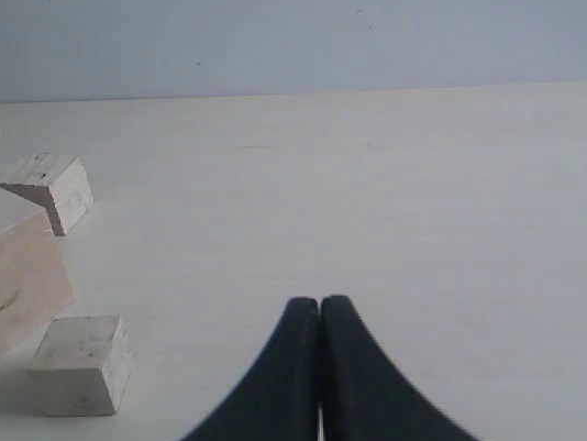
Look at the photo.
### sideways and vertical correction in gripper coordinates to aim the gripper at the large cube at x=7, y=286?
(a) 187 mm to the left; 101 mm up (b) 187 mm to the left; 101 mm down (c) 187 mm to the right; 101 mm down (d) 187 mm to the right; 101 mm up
b

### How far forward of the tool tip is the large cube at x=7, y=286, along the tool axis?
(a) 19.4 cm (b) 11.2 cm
a

